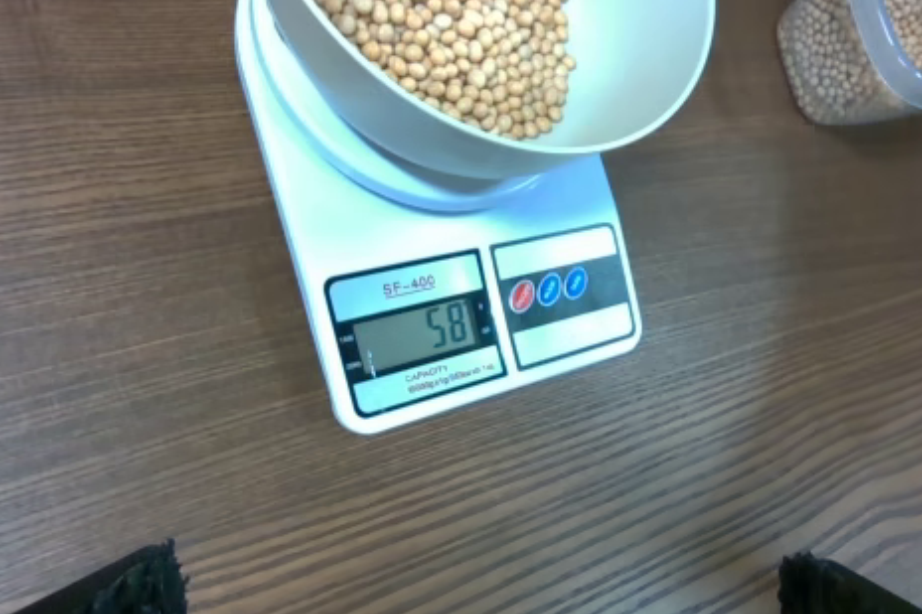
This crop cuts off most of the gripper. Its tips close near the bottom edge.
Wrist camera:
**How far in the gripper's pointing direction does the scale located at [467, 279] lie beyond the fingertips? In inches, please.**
7.3 inches

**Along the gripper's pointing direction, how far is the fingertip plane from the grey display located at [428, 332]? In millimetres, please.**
168 millimetres

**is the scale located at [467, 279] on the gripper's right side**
no

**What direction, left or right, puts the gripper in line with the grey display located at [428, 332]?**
left

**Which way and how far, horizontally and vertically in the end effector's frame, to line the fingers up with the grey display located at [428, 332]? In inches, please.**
1.1 inches left, 1.3 inches down

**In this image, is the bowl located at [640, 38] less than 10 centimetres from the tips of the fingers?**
no

